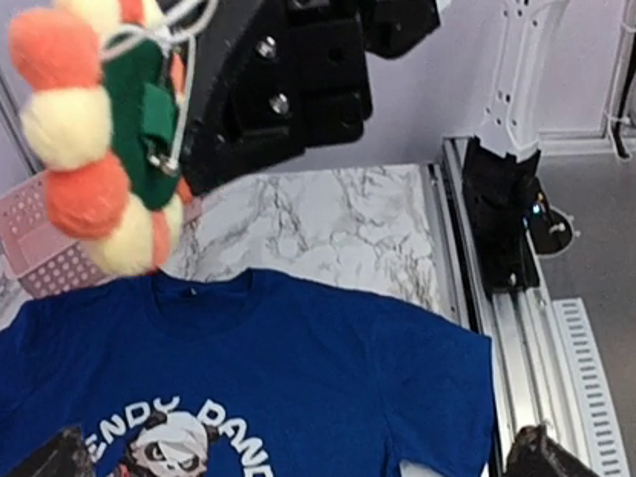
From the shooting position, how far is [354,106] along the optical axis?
0.197 m

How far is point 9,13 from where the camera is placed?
0.679m

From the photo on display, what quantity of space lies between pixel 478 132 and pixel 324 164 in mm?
329

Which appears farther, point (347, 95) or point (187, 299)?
point (187, 299)

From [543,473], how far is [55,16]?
11.5cm

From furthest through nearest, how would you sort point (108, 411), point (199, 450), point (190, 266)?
point (190, 266) > point (108, 411) > point (199, 450)

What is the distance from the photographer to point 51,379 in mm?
550

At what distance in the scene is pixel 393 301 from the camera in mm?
580

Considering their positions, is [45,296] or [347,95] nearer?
[347,95]

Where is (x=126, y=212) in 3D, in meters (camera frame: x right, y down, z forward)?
(-0.035, -0.004, 0.091)

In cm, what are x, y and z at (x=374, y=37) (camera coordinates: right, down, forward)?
(3.3, -11.2, 27.8)

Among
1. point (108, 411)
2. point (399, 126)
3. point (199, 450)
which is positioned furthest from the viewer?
point (399, 126)

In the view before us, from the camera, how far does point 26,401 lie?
0.529m

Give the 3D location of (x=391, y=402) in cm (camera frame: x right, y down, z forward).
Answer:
(7.2, 16.1, 49.5)

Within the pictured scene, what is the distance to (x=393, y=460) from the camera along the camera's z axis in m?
0.443

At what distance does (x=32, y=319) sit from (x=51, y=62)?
622 millimetres

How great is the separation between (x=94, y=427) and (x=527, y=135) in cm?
56.0

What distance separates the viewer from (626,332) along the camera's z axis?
0.526 meters

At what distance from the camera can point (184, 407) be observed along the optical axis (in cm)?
52.0

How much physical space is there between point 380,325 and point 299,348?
0.295ft

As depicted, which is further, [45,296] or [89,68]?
[45,296]

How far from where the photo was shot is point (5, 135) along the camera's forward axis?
0.807m

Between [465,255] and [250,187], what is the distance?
32.5 cm
